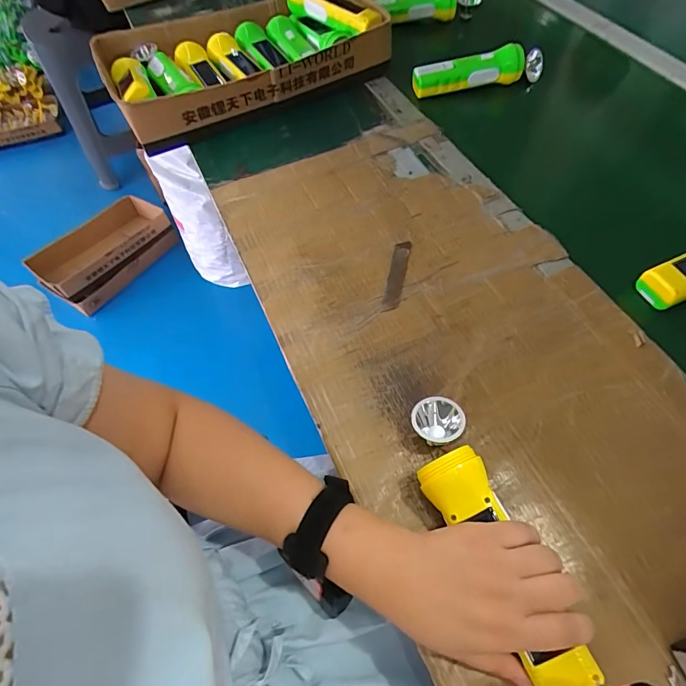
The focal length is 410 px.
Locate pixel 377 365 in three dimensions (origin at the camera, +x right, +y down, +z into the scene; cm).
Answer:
(3.5, 2.2, 41.4)

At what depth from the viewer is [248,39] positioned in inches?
26.17

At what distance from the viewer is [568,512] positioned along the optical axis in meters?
0.343

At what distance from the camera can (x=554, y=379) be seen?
15.70 inches

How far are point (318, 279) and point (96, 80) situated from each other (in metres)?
1.486

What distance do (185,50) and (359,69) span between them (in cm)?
27.5

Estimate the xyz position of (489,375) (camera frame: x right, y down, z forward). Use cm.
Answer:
(14.3, 3.2, 40.3)

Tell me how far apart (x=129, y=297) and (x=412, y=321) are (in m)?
1.236

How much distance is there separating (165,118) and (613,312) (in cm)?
60.4

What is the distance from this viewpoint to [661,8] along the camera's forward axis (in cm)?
104.5

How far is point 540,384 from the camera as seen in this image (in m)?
0.398

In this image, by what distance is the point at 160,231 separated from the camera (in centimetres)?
134.1

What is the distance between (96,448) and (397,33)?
86.0 cm

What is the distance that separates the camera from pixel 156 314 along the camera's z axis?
1.407 m

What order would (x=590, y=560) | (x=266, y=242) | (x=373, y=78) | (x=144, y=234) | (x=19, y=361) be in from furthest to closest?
(x=144, y=234), (x=373, y=78), (x=266, y=242), (x=590, y=560), (x=19, y=361)

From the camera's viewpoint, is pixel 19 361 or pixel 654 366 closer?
pixel 19 361

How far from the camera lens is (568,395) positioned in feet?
1.281

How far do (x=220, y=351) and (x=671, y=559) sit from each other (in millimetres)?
1298

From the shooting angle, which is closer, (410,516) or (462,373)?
(410,516)

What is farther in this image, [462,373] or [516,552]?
[462,373]

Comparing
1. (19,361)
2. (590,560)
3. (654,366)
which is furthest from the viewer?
(654,366)

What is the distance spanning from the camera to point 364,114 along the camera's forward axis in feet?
2.057

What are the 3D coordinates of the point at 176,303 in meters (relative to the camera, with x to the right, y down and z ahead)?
(-0.560, -0.134, 1.393)
